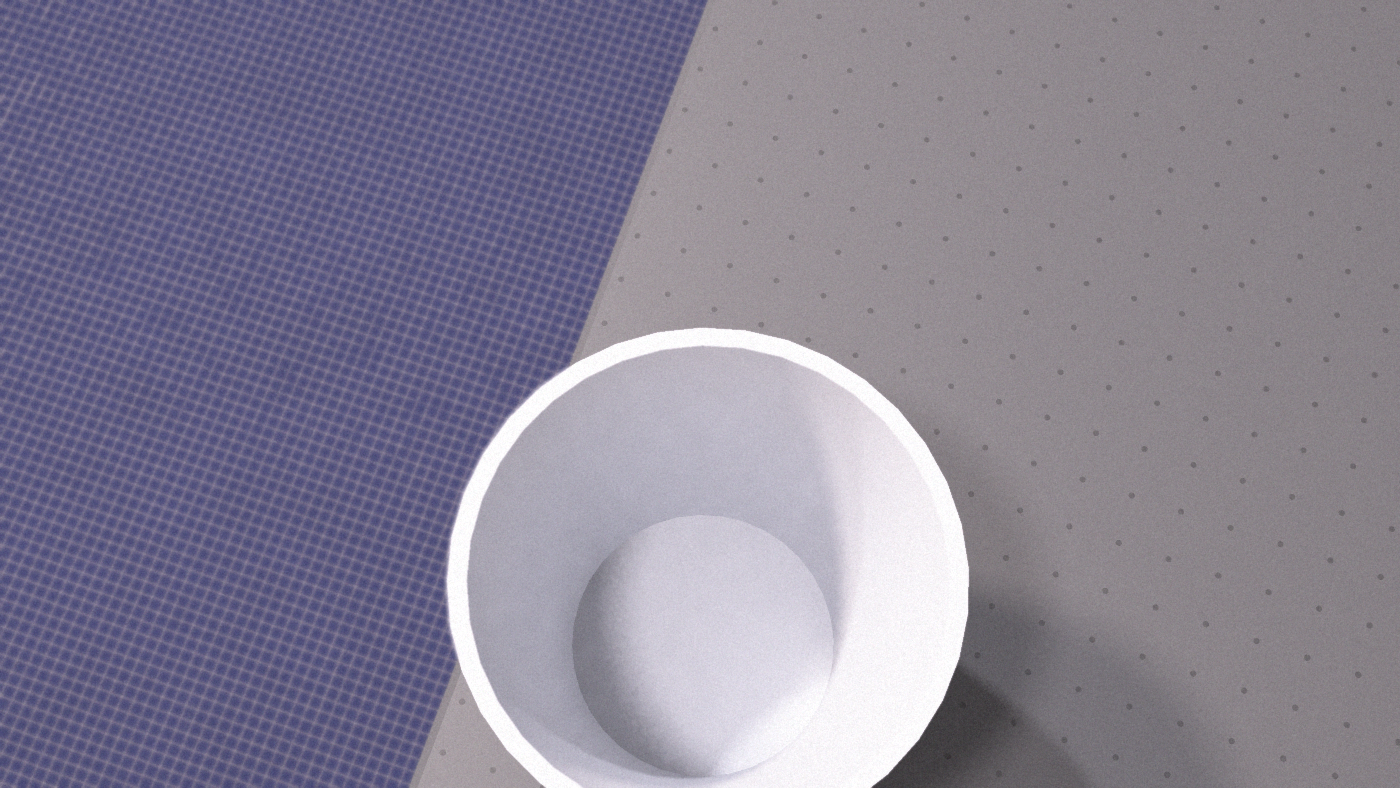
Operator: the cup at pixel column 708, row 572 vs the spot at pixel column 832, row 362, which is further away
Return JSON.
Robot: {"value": "cup at pixel column 708, row 572"}
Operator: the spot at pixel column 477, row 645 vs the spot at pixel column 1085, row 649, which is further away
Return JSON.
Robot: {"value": "spot at pixel column 1085, row 649"}
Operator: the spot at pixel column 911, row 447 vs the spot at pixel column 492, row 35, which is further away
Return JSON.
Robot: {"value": "spot at pixel column 492, row 35"}
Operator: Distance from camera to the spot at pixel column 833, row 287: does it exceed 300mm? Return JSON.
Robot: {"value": true}
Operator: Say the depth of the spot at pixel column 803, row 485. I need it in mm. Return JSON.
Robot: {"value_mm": 323}
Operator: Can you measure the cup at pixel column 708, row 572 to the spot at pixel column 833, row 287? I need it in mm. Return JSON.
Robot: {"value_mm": 68}
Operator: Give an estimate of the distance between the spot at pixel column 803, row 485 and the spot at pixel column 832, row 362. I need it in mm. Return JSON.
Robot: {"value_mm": 44}
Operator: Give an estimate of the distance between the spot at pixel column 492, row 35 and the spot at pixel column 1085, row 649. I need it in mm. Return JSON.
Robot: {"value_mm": 1002}
